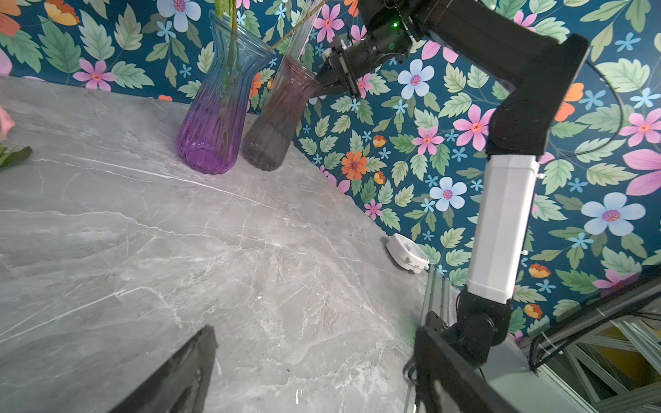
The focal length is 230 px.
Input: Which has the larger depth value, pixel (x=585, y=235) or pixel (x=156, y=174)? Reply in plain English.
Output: Pixel (x=585, y=235).
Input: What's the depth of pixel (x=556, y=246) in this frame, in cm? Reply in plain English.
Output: I'd say 53.9 cm.
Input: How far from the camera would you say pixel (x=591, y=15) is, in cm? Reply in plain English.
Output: That's 44.3 cm.
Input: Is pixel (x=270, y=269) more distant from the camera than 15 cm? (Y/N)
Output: Y
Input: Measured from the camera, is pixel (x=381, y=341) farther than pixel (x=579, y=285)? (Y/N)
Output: N
